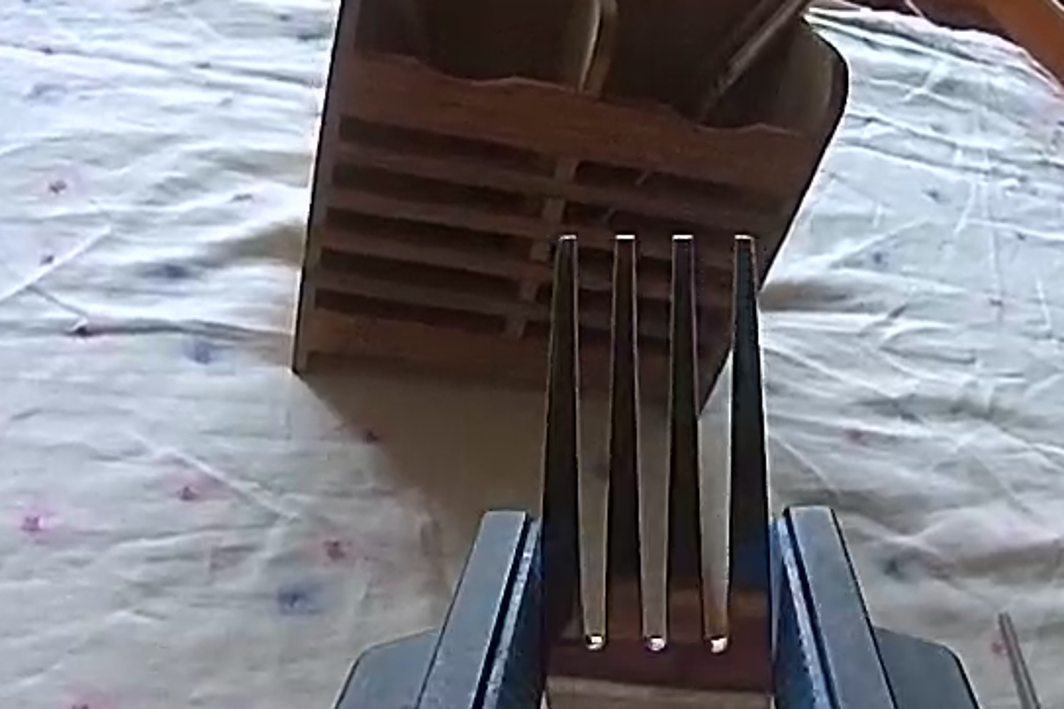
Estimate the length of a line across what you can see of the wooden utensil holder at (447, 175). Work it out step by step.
Real span ≈ 14.4 cm
Edges: (332, 65), (834, 125)
Span in the image = sqrt((834 - 332)^2 + (125 - 65)^2) = 506 px
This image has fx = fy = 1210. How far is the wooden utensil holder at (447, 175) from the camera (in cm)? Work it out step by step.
Distance from the camera = focal length * real span / span in the image = 1210 * 14.4 / 506 = 34.4 cm
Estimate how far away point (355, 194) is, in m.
0.340
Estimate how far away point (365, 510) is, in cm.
33.7
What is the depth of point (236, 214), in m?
0.425
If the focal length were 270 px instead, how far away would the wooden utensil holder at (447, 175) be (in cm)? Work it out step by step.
Distance from the camera = focal length * real span / span in the image = 270 * 14.4 / 506 = 7.7 cm
